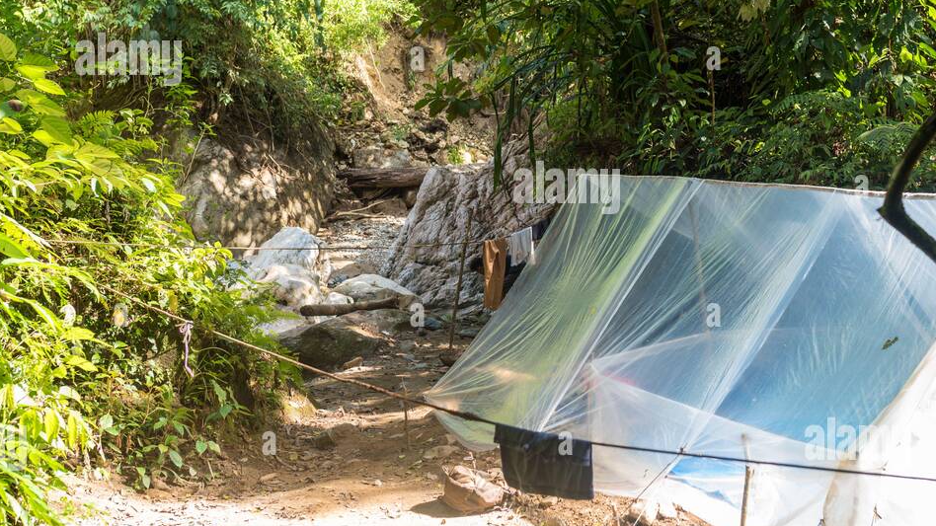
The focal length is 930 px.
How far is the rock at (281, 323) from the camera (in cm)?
616.4
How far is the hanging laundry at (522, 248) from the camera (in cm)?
553.1
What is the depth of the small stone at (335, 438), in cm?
449.6
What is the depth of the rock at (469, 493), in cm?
346.9
